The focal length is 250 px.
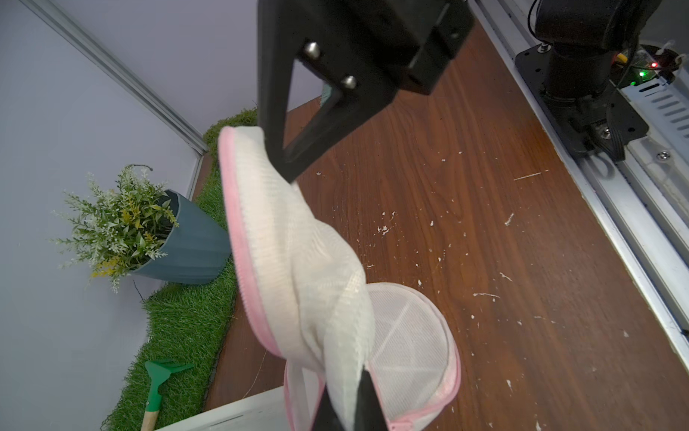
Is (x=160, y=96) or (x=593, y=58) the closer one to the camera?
(x=593, y=58)

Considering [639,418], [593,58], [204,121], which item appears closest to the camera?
[639,418]

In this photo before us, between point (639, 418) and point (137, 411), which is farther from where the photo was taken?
point (137, 411)

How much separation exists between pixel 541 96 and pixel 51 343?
0.788 m

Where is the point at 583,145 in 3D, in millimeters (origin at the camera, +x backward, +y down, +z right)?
(-304, -78, 286)

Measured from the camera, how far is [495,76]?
418mm

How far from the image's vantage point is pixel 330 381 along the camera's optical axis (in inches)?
2.55

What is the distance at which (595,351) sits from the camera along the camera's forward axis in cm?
22.0

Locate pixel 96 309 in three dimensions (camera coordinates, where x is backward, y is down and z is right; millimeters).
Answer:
(-423, 150, -422)

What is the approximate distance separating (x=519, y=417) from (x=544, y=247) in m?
0.164

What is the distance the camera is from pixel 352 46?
107 millimetres

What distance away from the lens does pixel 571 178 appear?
0.301 m

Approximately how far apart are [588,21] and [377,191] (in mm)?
277

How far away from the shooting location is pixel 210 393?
362mm

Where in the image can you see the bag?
[298, 260]

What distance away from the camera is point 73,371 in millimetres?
381

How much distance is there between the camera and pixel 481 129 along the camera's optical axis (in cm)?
38.3

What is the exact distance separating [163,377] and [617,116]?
0.688 meters
